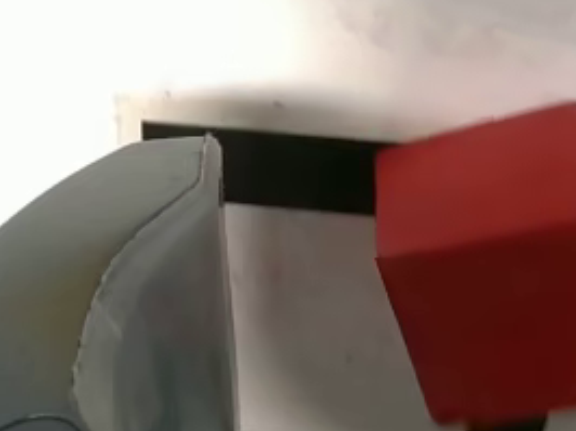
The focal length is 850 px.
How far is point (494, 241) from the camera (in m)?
0.133
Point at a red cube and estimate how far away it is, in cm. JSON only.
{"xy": [507, 245], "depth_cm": 13.3}
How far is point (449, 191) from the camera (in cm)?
14.8
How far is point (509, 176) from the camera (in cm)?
14.5
